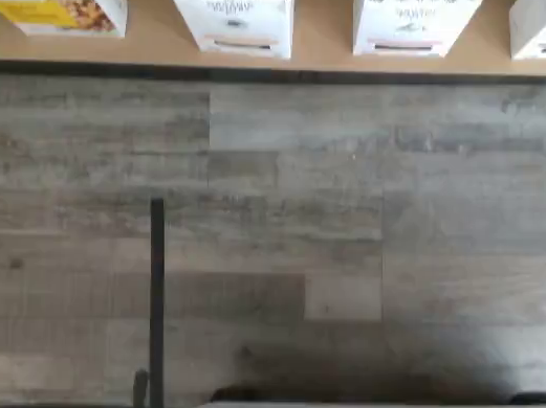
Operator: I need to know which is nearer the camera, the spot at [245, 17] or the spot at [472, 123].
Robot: The spot at [245, 17]
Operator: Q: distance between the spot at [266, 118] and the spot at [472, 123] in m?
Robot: Approximately 0.289 metres
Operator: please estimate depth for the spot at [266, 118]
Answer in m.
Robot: Approximately 0.903 metres
